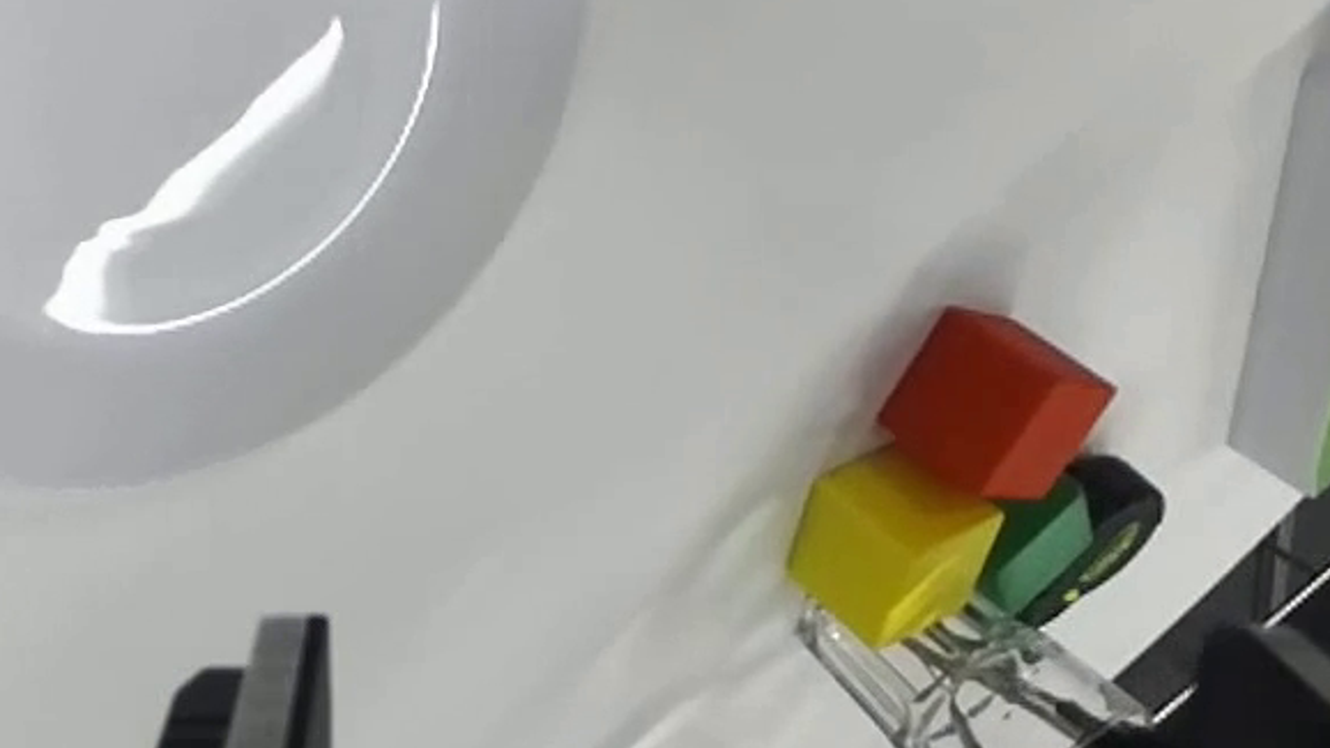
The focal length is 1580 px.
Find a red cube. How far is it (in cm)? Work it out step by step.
Location: (992, 408)
Edge pixels: (914, 360), (1069, 463)
Size in the image = sqrt((1069 - 914)^2 + (463 - 360)^2) = 186 px
Physical size: about 6.6 cm
Distance from the camera = focal length * physical size / size in the image = 1580 * 6.6 / 186 = 56.1 cm
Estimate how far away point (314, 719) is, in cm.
13.7
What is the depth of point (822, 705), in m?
0.709
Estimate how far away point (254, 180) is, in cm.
34.5
